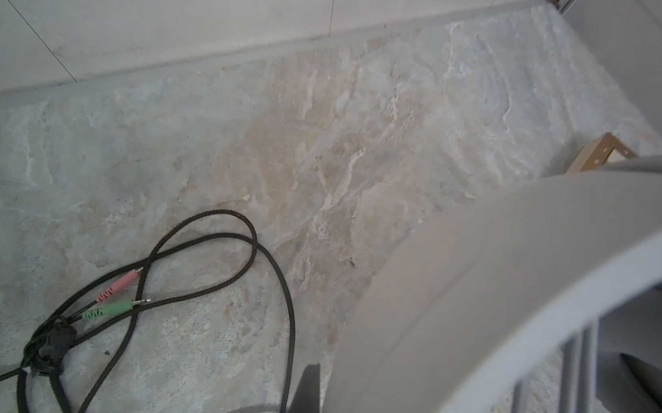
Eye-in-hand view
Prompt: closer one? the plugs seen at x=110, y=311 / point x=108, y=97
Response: plugs seen at x=110, y=311

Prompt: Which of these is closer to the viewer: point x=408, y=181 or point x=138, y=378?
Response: point x=138, y=378

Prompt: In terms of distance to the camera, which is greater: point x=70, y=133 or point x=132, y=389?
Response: point x=70, y=133

